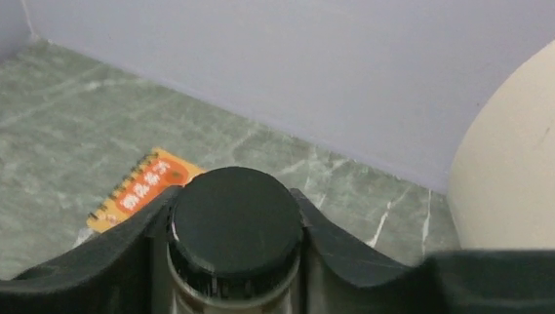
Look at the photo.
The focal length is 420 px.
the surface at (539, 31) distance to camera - 12 in
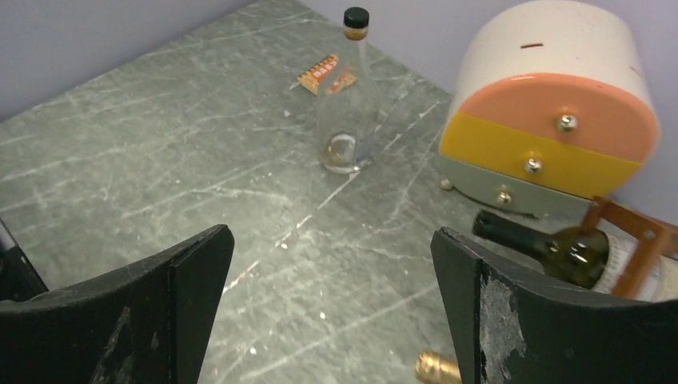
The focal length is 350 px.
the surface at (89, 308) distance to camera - 3 in
